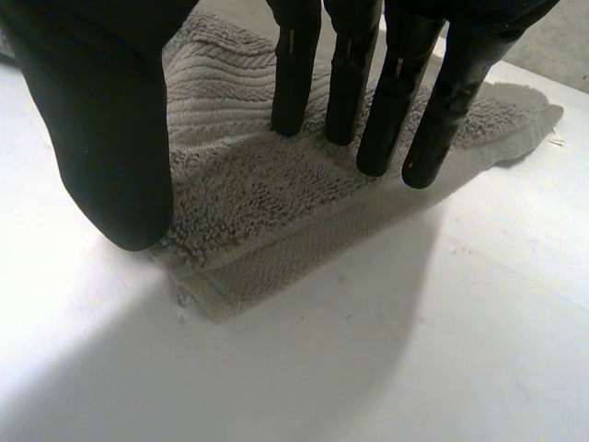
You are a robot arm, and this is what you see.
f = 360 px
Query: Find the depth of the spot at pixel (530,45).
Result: About 53.5 cm.
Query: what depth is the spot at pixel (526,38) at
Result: Maybe 53.4 cm.
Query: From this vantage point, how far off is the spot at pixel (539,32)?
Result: 52.3 cm from the camera.
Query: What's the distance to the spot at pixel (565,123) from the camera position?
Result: Close to 44.7 cm.
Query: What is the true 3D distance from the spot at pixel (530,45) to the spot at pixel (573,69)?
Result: They're about 7.0 cm apart.
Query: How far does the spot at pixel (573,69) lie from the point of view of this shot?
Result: The camera is 52.4 cm from the spot at pixel (573,69).
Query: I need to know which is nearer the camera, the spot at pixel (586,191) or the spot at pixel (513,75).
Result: The spot at pixel (586,191) is nearer the lens.
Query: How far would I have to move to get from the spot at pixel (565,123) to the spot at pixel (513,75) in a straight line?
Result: Around 12.5 cm, point to point.
